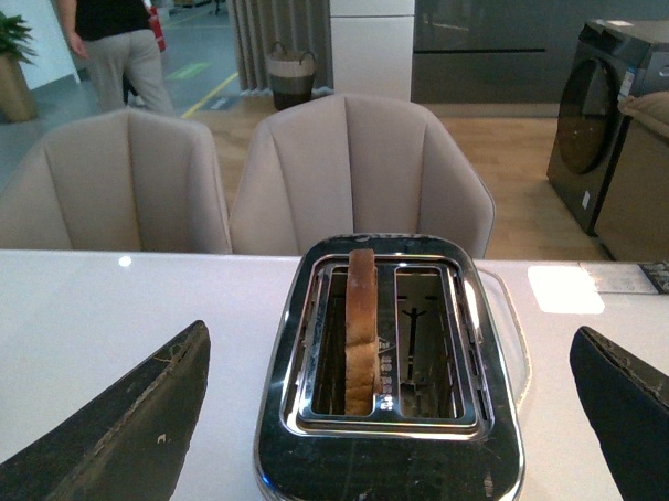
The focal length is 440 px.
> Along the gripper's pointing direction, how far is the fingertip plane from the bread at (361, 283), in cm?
Around 16.9 centimetres to go.
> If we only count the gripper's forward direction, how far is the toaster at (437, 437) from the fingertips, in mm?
About 76 millimetres, forward only.
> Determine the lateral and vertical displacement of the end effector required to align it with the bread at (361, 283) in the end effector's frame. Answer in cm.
Aligning the claw with the bread at (361, 283) in the gripper frame takes 0.3 centimetres to the left and 10.5 centimetres down.
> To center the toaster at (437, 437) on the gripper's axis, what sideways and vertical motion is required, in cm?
Move the gripper 3.7 centimetres to the right and 14.0 centimetres down.
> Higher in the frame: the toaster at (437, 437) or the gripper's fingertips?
The gripper's fingertips are higher in the frame.
